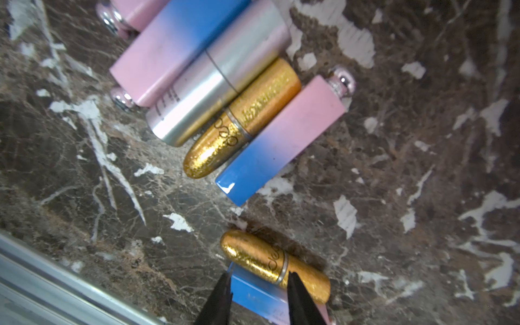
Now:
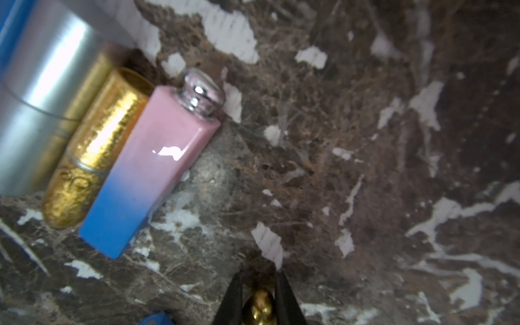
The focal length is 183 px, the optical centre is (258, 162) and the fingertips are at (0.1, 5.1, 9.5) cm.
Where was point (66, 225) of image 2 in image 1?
[197, 176]
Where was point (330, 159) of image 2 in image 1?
[411, 149]
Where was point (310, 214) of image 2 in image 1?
[385, 192]
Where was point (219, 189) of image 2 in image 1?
[316, 164]
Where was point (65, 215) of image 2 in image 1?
[203, 167]
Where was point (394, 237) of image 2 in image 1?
[449, 219]
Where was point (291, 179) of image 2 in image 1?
[377, 162]
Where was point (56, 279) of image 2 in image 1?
[151, 228]
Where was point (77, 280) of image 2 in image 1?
[169, 231]
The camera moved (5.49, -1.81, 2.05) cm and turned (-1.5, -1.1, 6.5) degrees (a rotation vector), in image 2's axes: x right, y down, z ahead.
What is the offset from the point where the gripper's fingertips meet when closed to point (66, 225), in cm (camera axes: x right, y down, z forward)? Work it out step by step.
Same point in image 1: (197, 176)
Lens distortion: small
With the camera's turn undone = (197, 176) rotated by (1.5, 1.1, -6.5) degrees = (203, 178)
Parallax in x = 203 - 66 = 137 px
Pixels from centre = 203 - 258 = -55 px
Depth = (focal length · move right - pixels from centre · move ahead) / parallax = (183 · 5.49 - (-55) · 2.05) / 137 = (1004.67 - (-112.75)) / 137 = 1117.42 / 137 = 8.2 cm
Right of the camera ≈ -8.6 cm
Down from the camera ≈ 2.6 cm
Offset = (right, down, depth) - fingertips = (-8.6, 2.6, 8.2) - (0.1, 5.1, 9.5) = (-8.7, -2.5, -1.3) cm
Between the fingers? no
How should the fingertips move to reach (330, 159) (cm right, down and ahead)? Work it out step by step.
Same point in image 1: (411, 149)
Lens distortion: small
With the camera's turn undone = (411, 149) rotated by (1.5, 1.1, -6.5) degrees = (415, 126)
Parallax in x = 415 - 330 = 85 px
Pixels from centre = 415 - 258 = 157 px
Depth = (focal length · move right - pixels from centre · move ahead) / parallax = (183 · 5.49 - 157 · 2.05) / 85 = (1004.67 - 321.85) / 85 = 682.82 / 85 = 8.0 cm
Right of the camera = (x - centre x) · depth / focal length = (330 - 258) · 8.0 / 183 = 3.1 cm
Down from the camera = (y - centre y) · depth / focal length = (159 - 162) · 8.0 / 183 = -0.1 cm
Offset = (right, down, depth) - fingertips = (3.1, -0.1, 8.0) - (0.1, 5.1, 9.5) = (3.0, -5.2, -1.5) cm
Between the fingers? no
